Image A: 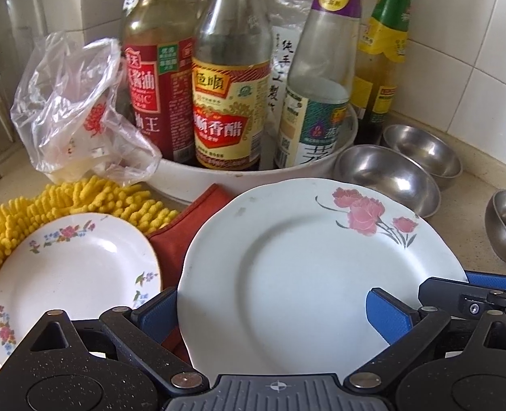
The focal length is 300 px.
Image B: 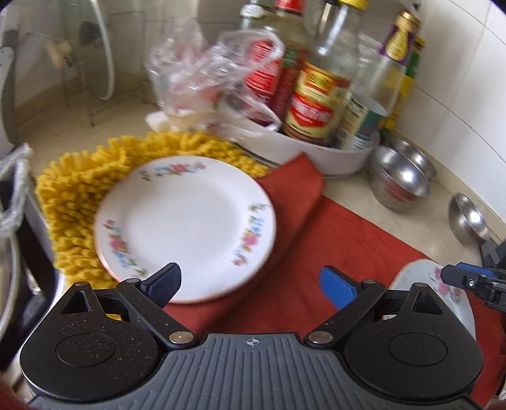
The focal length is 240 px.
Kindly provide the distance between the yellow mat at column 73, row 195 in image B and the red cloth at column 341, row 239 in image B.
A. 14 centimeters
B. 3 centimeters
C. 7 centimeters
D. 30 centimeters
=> D
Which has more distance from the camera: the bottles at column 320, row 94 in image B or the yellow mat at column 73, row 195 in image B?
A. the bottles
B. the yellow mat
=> A
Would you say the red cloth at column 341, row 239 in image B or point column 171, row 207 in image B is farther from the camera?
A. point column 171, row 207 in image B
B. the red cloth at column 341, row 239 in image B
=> B
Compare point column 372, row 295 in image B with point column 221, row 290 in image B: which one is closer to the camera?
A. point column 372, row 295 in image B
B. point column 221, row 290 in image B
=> A
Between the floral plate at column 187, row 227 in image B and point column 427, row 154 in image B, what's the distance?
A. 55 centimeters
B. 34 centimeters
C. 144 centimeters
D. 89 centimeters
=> A
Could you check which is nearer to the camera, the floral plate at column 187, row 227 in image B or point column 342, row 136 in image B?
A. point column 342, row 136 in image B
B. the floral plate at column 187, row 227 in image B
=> B
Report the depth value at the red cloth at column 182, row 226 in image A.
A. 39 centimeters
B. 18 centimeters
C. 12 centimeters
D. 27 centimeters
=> D
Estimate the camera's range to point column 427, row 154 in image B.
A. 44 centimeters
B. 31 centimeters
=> A
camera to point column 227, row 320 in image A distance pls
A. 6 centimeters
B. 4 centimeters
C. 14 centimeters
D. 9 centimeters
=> C
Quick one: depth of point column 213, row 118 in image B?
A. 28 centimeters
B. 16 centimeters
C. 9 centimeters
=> A
